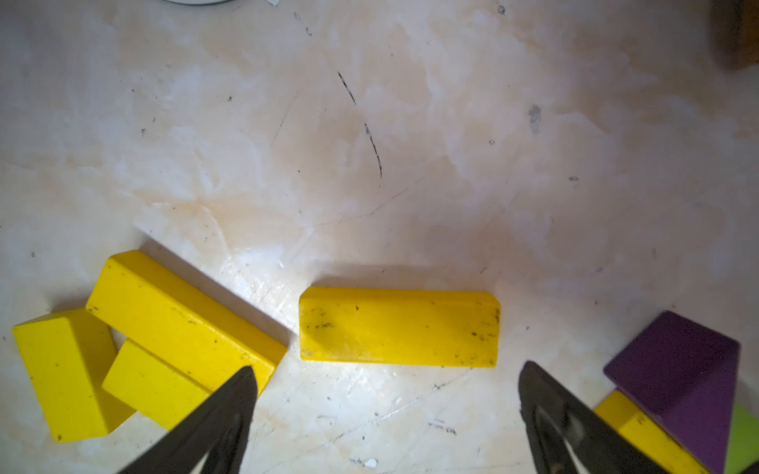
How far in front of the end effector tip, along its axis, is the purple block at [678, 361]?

1.8 cm

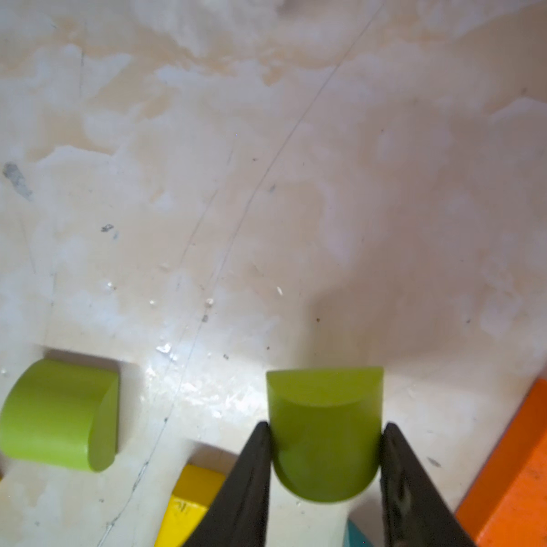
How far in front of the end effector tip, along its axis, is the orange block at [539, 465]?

0.9 cm

